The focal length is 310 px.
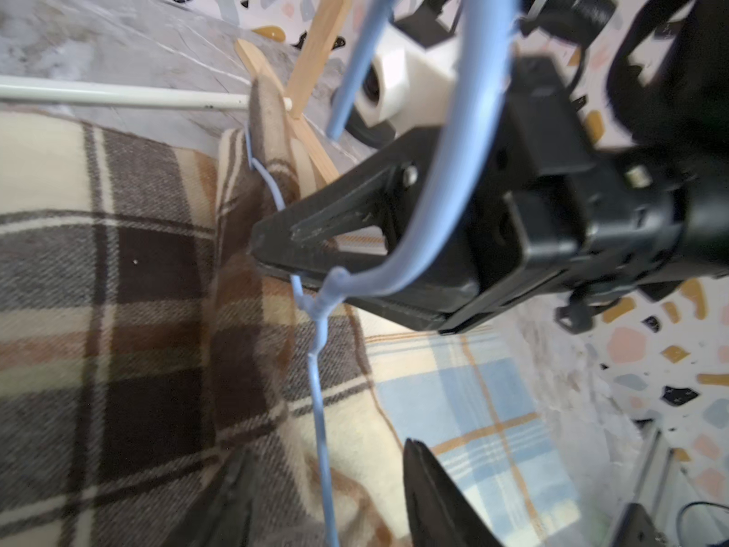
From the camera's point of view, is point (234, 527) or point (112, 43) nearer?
point (234, 527)

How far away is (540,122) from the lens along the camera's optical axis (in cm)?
9.7

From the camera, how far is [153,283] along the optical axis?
6.48 inches

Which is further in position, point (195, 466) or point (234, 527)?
point (195, 466)

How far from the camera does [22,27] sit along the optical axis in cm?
23.2

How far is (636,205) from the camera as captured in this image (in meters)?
0.103

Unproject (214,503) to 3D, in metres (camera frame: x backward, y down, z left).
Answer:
(-0.064, 0.049, 0.034)

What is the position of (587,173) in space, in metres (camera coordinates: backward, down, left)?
(-0.096, -0.026, -0.063)

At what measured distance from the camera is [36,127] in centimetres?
16.3

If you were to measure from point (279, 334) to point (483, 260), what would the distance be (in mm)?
91

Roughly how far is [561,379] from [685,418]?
0.266 metres

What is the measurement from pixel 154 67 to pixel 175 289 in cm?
25.5

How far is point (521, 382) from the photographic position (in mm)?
366

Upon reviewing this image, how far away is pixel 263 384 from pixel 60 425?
0.089 m

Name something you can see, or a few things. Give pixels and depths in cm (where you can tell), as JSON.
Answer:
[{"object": "rack bar", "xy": [67, 92], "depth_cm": 21.1}, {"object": "scarf", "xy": [42, 284], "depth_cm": 13.1}, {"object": "blue wire hanger", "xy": [322, 298]}]

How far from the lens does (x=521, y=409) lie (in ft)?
1.125

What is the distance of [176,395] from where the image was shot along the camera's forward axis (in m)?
0.152

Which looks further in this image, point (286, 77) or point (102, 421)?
point (286, 77)
